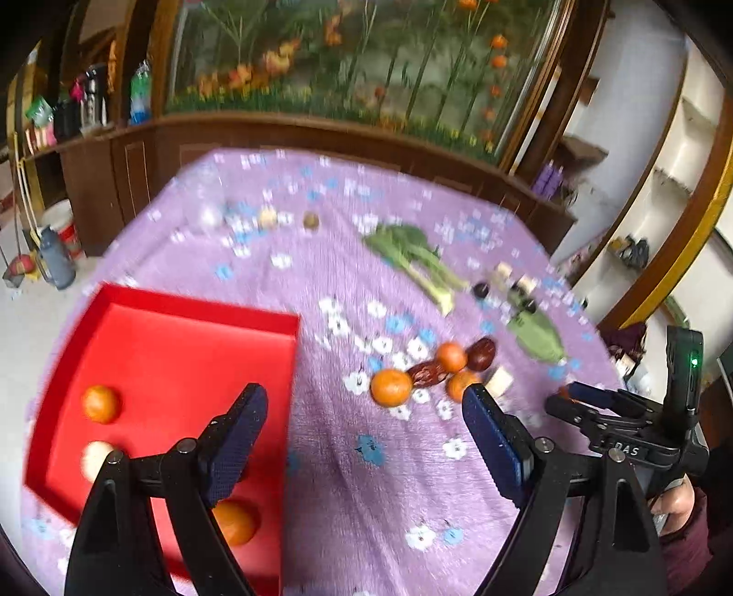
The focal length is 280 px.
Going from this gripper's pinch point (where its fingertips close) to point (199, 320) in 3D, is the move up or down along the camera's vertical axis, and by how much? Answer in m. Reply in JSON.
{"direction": "up", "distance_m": 0.024}

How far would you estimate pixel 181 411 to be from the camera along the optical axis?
0.186m

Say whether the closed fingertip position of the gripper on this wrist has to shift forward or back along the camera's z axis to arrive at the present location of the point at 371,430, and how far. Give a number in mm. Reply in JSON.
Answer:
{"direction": "forward", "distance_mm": 96}

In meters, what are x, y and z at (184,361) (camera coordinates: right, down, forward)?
(-0.165, 0.048, 0.215)

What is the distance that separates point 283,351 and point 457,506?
0.214 m

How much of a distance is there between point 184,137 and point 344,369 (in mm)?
1338

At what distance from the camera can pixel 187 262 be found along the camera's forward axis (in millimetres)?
294

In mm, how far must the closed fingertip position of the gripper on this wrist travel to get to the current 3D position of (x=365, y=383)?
129

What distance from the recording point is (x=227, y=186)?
16.89 inches

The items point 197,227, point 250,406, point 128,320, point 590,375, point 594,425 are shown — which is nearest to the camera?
point 250,406

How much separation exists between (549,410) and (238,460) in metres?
0.239

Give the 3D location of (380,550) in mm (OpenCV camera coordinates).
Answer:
(12, 182, 155)

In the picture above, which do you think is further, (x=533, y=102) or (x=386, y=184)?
(x=533, y=102)

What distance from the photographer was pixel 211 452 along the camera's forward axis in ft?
0.213

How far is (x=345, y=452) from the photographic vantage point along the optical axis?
207 mm

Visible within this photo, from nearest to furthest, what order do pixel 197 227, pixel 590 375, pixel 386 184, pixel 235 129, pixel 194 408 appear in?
pixel 194 408 < pixel 197 227 < pixel 590 375 < pixel 386 184 < pixel 235 129

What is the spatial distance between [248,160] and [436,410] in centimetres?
59.4

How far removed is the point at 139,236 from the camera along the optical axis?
0.289 m

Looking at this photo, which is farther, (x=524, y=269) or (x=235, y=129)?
(x=235, y=129)

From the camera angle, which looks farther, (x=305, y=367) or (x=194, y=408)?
(x=305, y=367)

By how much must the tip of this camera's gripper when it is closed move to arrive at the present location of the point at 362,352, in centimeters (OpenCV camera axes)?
(-0.3, 0.8, 14.6)

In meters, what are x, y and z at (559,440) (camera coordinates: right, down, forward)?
(0.237, 0.161, 0.257)

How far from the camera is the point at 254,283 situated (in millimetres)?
302

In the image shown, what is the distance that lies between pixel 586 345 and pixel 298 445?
505 mm

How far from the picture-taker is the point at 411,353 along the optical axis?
0.294 m

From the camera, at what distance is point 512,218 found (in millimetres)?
692

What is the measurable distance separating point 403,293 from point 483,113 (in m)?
1.370
